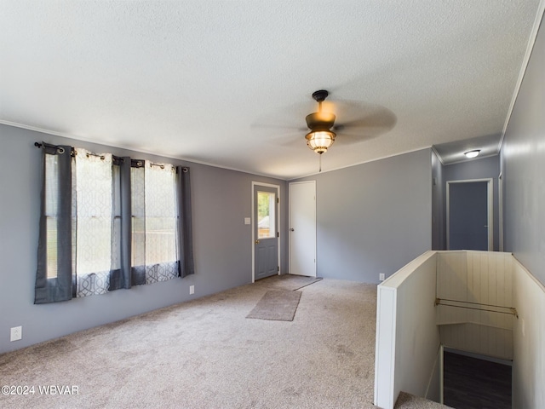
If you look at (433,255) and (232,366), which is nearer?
(232,366)

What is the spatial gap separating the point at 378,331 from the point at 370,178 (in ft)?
13.1

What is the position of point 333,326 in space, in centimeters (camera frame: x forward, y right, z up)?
(335, 75, -150)

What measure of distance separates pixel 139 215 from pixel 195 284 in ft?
4.91

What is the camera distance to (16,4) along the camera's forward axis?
134 cm

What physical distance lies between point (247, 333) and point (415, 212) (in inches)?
141

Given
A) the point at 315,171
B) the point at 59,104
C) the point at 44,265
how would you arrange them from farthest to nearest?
1. the point at 315,171
2. the point at 44,265
3. the point at 59,104

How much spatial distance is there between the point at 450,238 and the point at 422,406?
668 cm

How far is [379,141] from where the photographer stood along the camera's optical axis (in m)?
4.11

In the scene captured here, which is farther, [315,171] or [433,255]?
[315,171]

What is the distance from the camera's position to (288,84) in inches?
88.7

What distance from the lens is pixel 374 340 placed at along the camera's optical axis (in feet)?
9.68

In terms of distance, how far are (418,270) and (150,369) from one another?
2561mm

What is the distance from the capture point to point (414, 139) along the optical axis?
13.6 feet

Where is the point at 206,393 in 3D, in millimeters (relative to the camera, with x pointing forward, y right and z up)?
(2070, -500, -1428)

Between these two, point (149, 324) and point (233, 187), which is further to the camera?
point (233, 187)

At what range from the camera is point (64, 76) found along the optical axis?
1945mm

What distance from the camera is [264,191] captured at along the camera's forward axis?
6000 millimetres

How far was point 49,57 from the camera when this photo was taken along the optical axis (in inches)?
68.3

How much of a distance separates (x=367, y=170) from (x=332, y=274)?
2.29 m

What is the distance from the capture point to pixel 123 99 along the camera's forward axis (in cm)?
233

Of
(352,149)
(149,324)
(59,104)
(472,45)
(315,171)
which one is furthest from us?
(315,171)

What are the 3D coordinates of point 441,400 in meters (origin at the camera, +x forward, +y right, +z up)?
(3.80, 2.35, -2.73)
